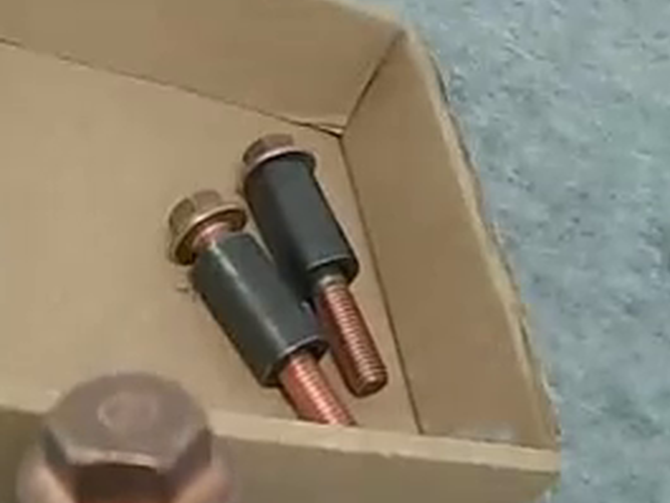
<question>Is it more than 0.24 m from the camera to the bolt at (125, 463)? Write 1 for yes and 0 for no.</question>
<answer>0</answer>
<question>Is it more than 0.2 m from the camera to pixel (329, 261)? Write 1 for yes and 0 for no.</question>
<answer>1</answer>
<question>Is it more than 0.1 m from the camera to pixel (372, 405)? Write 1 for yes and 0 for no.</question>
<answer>1</answer>
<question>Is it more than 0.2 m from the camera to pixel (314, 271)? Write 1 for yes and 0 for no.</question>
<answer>1</answer>
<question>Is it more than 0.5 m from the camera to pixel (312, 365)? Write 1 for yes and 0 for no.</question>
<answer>0</answer>
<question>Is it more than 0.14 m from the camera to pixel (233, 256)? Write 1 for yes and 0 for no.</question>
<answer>1</answer>
